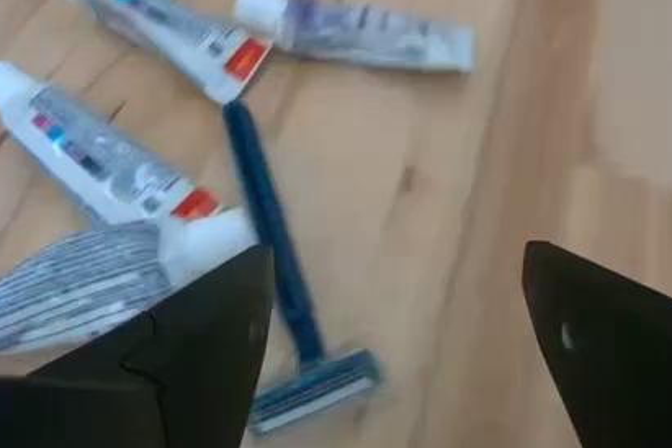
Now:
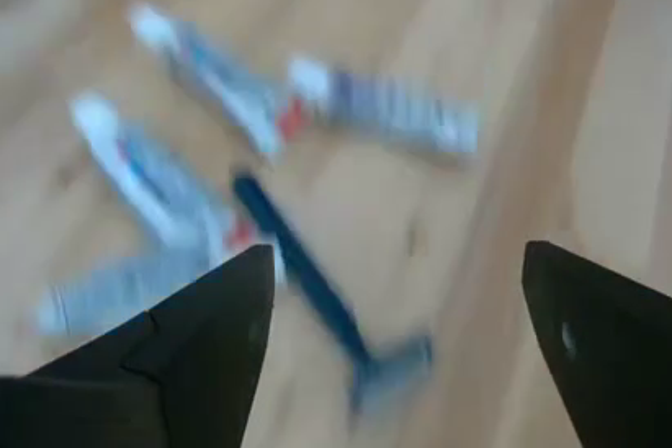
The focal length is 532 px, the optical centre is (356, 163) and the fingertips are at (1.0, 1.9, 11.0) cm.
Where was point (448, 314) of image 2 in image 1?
[461, 267]
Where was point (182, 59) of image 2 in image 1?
[107, 5]
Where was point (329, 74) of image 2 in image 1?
[287, 1]
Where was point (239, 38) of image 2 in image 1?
out of view
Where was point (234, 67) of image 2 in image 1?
[172, 8]
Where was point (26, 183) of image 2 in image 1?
out of view
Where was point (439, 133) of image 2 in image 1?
[426, 50]
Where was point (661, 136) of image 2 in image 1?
out of view
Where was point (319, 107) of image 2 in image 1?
[279, 39]
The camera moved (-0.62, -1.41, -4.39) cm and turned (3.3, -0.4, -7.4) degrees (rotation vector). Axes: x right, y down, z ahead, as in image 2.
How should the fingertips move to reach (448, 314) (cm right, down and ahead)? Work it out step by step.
Same point in image 1: (461, 267)
Lens distortion: small
Without the rotation = (461, 267) rotated by (-3.3, 0.4, 7.4) degrees = (450, 312)
Disparity in x = 450 - 448 = 2 px, too small to triangulate
Depth by eye: about 21.9 cm
Right of the camera = (x - centre x) * depth / focal length = (448 - 356) * 21.9 / 532 = 3.8 cm
Down from the camera = (y - centre y) * depth / focal length = (314 - 163) * 21.9 / 532 = 6.2 cm
From the fingertips = (right, down, depth) - fingertips = (3.8, 6.2, 21.9) - (1.0, 1.9, 11.0) = (2.8, 4.3, 10.9) cm
Between the fingers? no
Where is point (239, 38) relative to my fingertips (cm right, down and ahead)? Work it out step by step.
Same point in image 1: out of view, so can't triangulate
Depth by eye: about 29.8 cm
Right of the camera = (x - centre x) * depth / focal length = (239 - 356) * 29.8 / 532 = -6.6 cm
Down from the camera = (y - centre y) * depth / focal length = (38 - 163) * 29.8 / 532 = -7.0 cm
From the fingertips = (right, down, depth) - fingertips = (-6.6, -7.0, 29.8) - (1.0, 1.9, 11.0) = (-7.6, -8.9, 18.8) cm
Between the fingers? no
